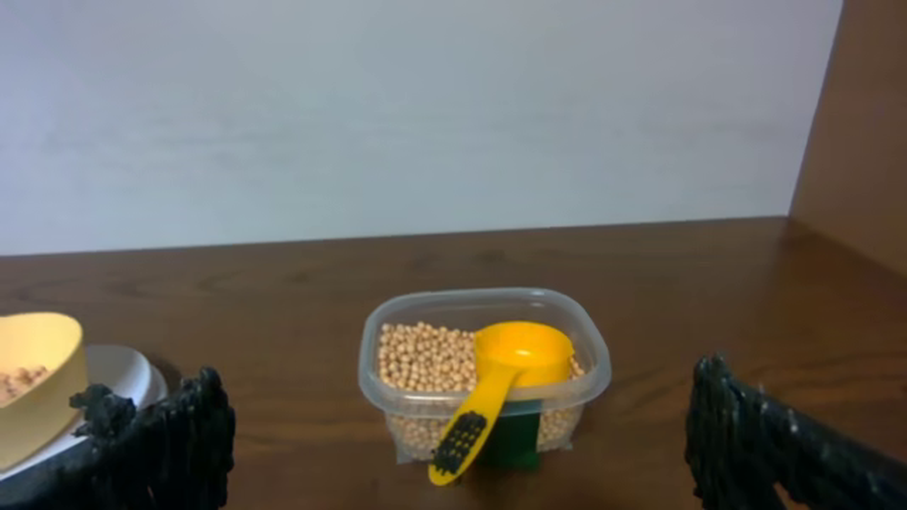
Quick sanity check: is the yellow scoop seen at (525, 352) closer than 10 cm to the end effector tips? no
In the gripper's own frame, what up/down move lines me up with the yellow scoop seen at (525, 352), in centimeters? down by 12.1 cm
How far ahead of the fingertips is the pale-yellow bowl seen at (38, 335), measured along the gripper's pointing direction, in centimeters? approx. 19.6 cm
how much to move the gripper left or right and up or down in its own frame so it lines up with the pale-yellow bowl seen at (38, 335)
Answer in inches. left by 11.5 in and down by 4.6 in
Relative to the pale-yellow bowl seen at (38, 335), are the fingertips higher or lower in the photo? lower
